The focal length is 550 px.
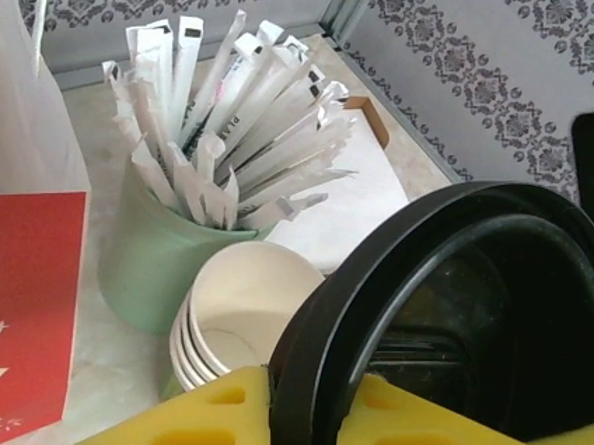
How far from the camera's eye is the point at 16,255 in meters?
0.191

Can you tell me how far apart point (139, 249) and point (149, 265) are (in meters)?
0.013

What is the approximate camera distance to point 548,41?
24.51 inches

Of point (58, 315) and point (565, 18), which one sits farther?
point (565, 18)

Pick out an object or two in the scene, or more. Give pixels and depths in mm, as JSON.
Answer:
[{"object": "round black plastic lid", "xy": [478, 308], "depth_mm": 117}, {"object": "mint-green mug", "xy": [147, 266], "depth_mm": 362}]

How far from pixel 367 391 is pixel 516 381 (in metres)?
0.061

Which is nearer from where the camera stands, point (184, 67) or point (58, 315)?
point (58, 315)

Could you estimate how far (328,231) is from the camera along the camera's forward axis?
1.688 ft

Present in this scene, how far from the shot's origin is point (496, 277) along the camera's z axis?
0.115 m

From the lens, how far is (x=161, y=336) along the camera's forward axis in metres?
0.439

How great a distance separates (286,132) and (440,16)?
18.32 inches

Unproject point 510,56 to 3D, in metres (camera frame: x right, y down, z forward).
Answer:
(0.262, -0.203, 0.662)

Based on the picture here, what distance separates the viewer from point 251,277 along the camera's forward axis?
340 millimetres

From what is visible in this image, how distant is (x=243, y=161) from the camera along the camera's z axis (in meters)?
0.366

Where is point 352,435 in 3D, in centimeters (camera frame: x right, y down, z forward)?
(0.7, 2.7, 7.1)

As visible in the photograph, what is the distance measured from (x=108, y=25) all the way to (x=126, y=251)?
1.012ft

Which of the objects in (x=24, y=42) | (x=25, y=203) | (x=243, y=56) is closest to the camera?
(x=25, y=203)

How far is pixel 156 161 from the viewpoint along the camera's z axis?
0.959 feet
